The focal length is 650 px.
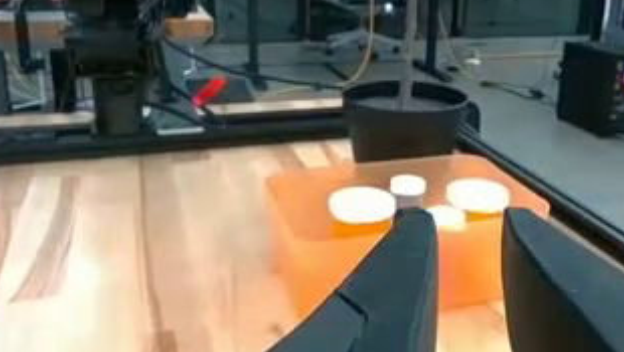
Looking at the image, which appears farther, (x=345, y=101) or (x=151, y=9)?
(x=151, y=9)

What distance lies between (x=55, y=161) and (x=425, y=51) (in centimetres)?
457.6

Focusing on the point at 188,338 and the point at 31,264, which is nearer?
the point at 188,338

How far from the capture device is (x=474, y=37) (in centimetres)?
520.4

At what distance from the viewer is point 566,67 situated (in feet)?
11.559

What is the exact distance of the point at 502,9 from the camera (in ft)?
16.697

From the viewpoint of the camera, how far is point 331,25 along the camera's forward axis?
499.0cm

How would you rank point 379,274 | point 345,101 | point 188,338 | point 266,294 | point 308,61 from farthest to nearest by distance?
point 308,61, point 345,101, point 266,294, point 188,338, point 379,274

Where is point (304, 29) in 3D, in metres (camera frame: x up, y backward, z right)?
(1.119, -4.989, -0.040)

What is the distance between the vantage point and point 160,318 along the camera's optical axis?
448 millimetres

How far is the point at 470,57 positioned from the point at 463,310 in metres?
4.804

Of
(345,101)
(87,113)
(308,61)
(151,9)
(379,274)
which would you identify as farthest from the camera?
(308,61)

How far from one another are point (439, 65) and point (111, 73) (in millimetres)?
4433

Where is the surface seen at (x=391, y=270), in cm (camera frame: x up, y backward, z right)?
(-1.2, -8.2, 1.0)

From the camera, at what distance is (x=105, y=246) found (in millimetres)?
549

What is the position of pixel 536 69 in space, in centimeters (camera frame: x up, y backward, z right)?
(80.6, -473.2, 169.7)

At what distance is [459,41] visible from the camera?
521.3 centimetres

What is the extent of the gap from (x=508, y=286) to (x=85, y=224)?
1.754 ft

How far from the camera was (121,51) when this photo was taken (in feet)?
2.286

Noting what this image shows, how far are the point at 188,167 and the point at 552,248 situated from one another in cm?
64.9

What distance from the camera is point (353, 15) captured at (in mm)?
4922

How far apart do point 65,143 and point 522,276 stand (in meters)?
0.698

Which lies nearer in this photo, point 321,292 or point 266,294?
point 321,292
